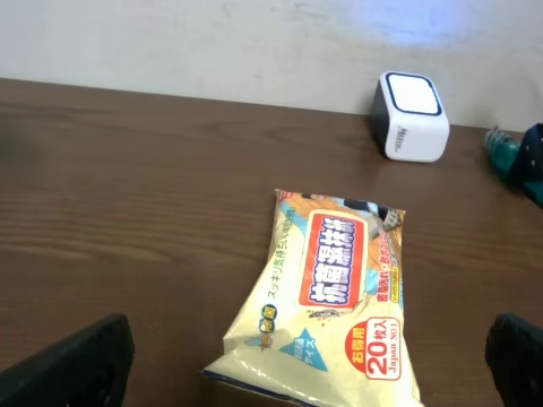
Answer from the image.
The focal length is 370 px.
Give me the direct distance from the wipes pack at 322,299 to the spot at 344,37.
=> 40.5 cm.
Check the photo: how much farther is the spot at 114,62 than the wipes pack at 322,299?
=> 27.9 cm.
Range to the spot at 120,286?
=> 27.9 cm.
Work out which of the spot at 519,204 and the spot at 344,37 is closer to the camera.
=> The spot at 519,204.
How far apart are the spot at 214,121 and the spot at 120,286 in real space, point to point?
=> 28.1 cm.
